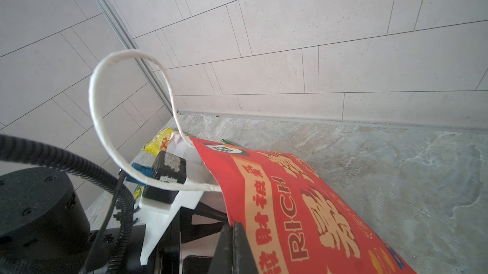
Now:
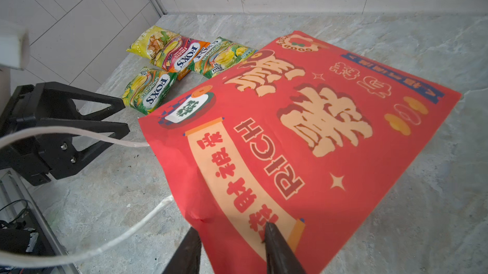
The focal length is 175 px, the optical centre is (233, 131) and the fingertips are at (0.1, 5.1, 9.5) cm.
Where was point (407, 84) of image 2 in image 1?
[381, 240]
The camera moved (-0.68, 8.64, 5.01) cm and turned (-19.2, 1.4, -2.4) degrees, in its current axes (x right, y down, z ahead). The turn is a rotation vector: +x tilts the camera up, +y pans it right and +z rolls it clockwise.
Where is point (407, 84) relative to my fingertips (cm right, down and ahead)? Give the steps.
In image 1: (381, 240)
Lens distortion: small, but non-square pixels can throw off triangulation
Estimated depth ≈ 16.2 cm
Right of the camera ≈ 16.1 cm
Down from the camera ≈ -4.1 cm
Offset = (right, down, depth) − fingertips = (16.1, -4.1, 16.2) − (0.1, 5.1, 9.5) = (16.0, -9.2, 6.7) cm
Would closing now pinch that exact spot? no
